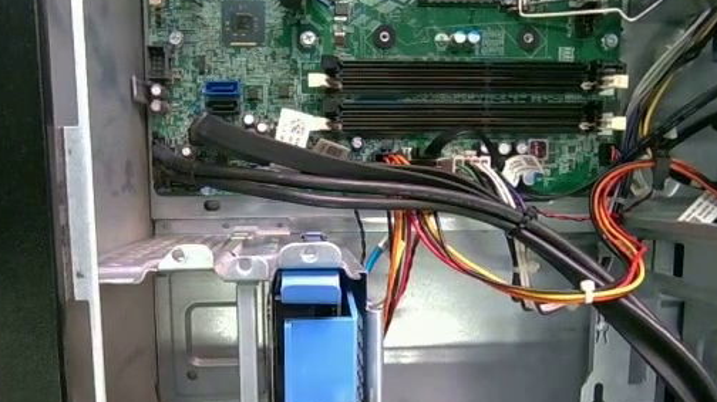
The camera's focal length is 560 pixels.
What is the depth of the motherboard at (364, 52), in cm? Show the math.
True size: about 24.6 cm
Opposite edges: (147, 52), (619, 52)
Size in the image = 619 - 147 = 472 px
Depth = focal length * true size / size in the image = 560 * 24.6 / 472 = 29.2 cm
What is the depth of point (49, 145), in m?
0.14
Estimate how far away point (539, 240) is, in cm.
24.1
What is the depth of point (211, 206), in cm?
30.6
